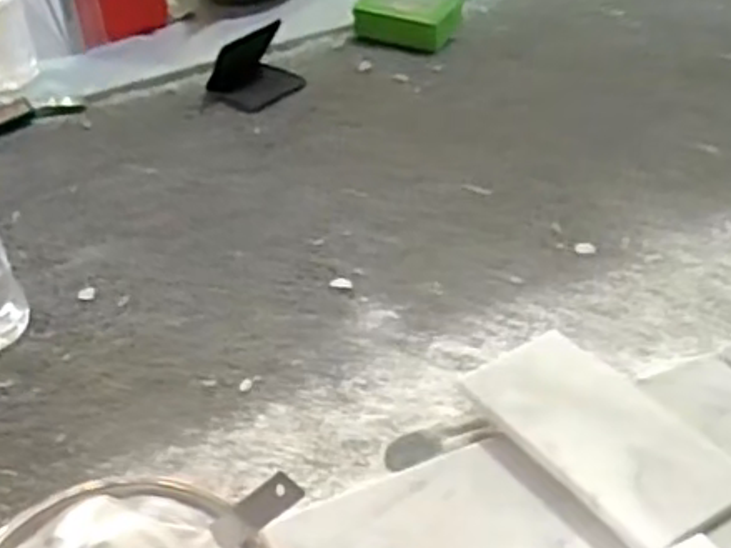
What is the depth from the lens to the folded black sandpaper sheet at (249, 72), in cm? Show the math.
Opposite edges: (280, 20), (209, 99)
True size parallel to the image plane ≈ 10.0 cm
Apparent size = √((280 - 209)² + (99 - 20)²) = 106 px
Focal length ≈ 950 px
Distance = focal length · true size / apparent size = 950 · 10.0 / 106 = 89.6 cm
